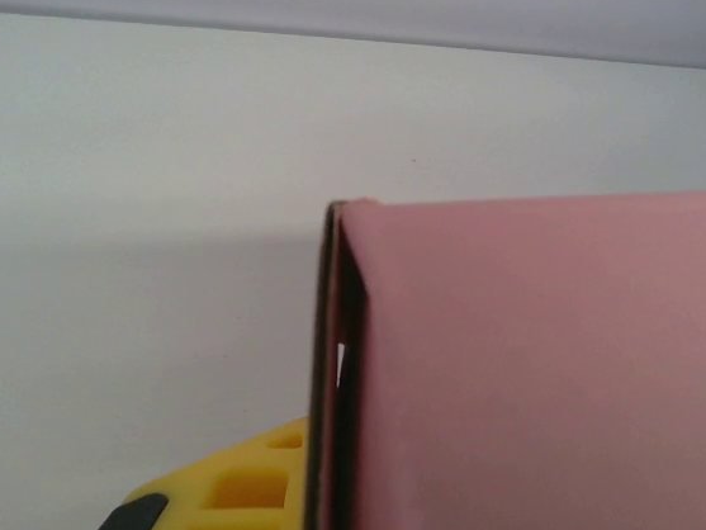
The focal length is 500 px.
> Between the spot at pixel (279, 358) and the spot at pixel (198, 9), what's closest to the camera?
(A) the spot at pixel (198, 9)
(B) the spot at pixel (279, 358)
(B)
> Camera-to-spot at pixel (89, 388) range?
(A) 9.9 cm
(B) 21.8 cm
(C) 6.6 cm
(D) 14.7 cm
(B)
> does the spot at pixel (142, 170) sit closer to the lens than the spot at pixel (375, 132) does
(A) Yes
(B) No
(A)
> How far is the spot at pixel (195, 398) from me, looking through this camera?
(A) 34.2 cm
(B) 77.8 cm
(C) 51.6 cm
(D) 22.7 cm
(D)
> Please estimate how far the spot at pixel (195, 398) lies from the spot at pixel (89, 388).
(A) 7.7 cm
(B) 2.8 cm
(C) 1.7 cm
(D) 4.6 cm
(D)
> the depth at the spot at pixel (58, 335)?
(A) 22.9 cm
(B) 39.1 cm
(A)
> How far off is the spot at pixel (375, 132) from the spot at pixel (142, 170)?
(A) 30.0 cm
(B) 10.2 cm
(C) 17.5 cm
(C)
